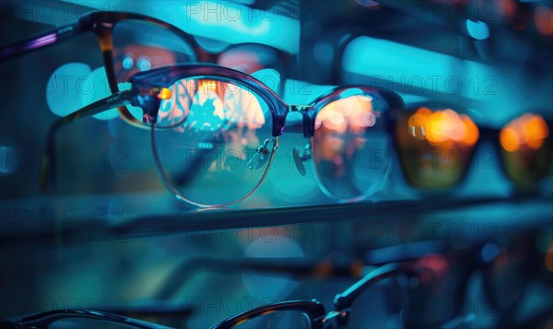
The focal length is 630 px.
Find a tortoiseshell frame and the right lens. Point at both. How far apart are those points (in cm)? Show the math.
Tortoiseshell frame: pixel (257, 88), depth ≈ 25.5 cm
Right lens: pixel (213, 140), depth ≈ 25.2 cm
Offset in the image plane ≈ 2.7 cm
Depth offset = 25.5 - 25.2 = 0.3 cm
Total distance = sqrt(offset in the image plane^2 + depth offset^2) = sqrt(2.7^2 + 0.3^2) = 2.7 cm
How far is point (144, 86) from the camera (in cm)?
23.5
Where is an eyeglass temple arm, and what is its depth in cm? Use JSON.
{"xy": [71, 118], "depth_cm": 26.4}
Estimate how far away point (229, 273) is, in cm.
32.1
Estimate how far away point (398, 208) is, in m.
0.295
